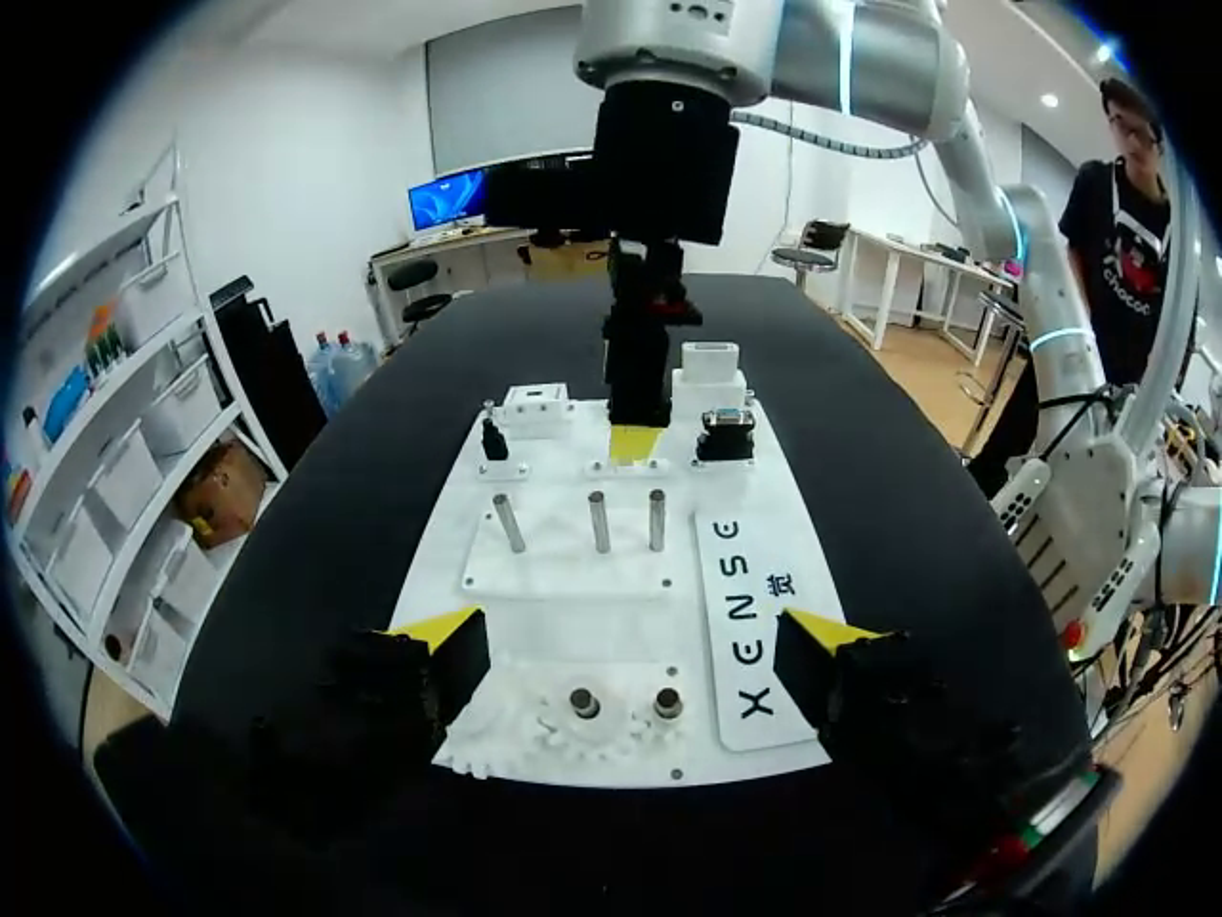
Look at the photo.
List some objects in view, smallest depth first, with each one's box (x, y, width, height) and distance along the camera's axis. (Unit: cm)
1. white assembly board: [391, 386, 453, 401], 19.6 cm
2. silver metal peg: [649, 489, 17, 63], 19.9 cm
3. silver metal peg: [493, 493, 34, 61], 20.0 cm
4. silver metal peg: [588, 491, 23, 63], 20.0 cm
5. white plastic block: [682, 342, 57, 42], 30.8 cm
6. black stool: [771, 220, 79, 72], 186.1 cm
7. black stool: [388, 258, 66, 78], 190.1 cm
8. computer monitor: [409, 168, 78, 63], 230.9 cm

